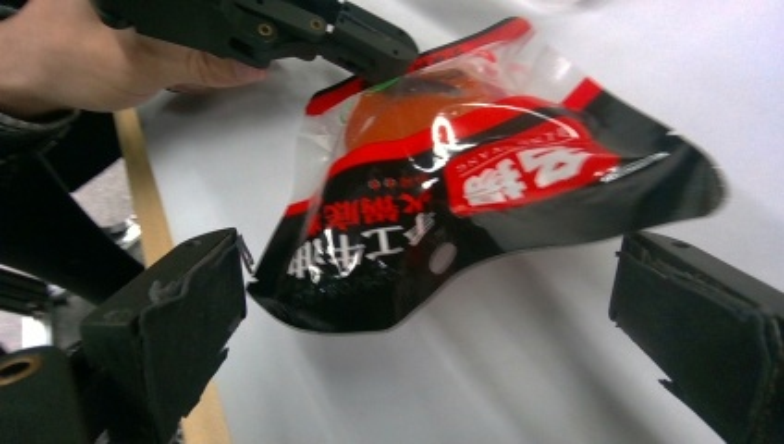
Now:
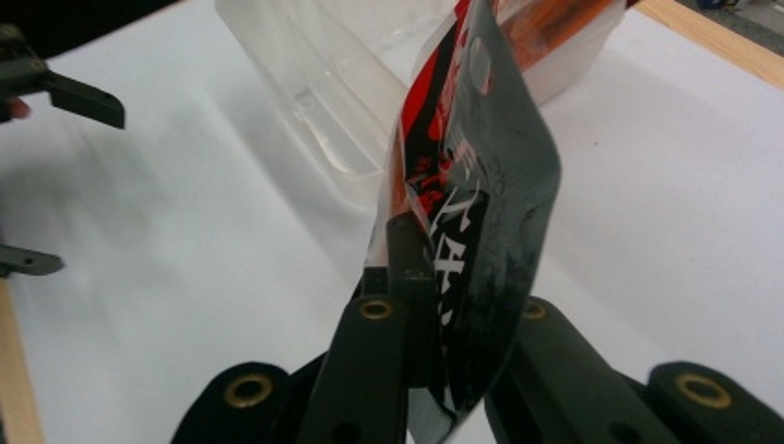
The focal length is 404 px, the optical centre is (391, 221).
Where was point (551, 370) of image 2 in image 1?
on the gripper
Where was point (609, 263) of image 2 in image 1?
out of view
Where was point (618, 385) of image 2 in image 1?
on the gripper
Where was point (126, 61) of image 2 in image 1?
out of view
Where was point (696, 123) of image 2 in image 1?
out of view
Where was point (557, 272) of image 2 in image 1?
out of view
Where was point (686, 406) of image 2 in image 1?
on the gripper
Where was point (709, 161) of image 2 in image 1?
out of view
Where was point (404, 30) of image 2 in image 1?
out of view
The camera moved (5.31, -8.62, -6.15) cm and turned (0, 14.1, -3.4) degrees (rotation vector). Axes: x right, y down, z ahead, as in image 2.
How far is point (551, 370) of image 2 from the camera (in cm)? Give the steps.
Match in image 1: it moves with the camera, so can't triangulate
Estimated depth ~ 5.9 cm
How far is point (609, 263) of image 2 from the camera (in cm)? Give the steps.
Match in image 1: out of view, so can't triangulate
Estimated depth ~ 23.6 cm
